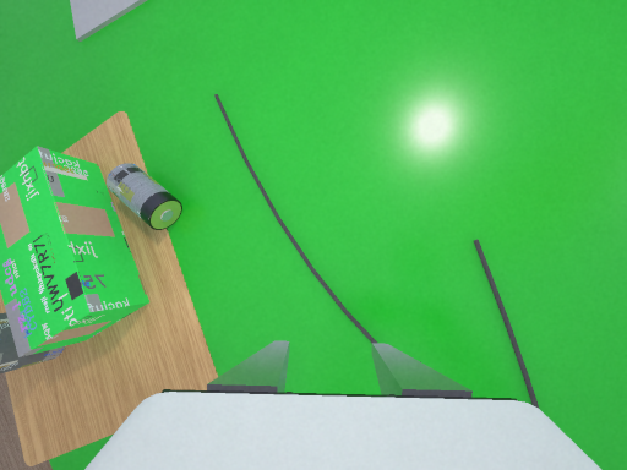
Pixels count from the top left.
does the camera sit more than 7 inches from pixel (358, 264)
Write 1 for yes and 0 for no.
Answer:
1
Depth of the battery near (145, 196) from the viewer? Answer in a sentence.
Answer:
I'd estimate 10.5 inches.
What's the range from the camera to pixel (243, 131)? Answer in a sentence.
Answer:
It's roughly 11.1 inches from the lens.
